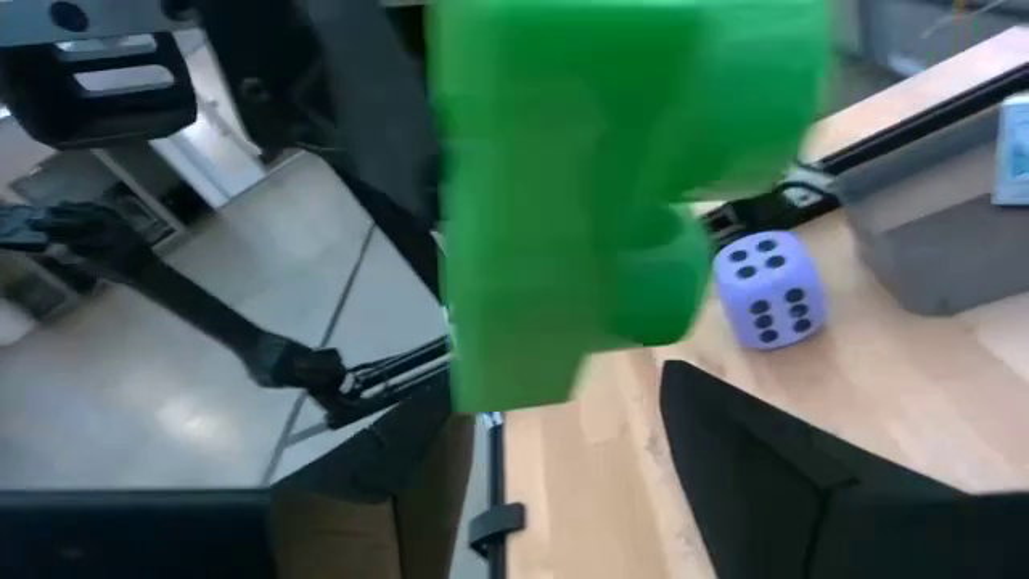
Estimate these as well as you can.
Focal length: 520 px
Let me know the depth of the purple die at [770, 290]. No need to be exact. 44 centimeters.
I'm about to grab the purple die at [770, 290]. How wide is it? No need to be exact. 8 centimeters.
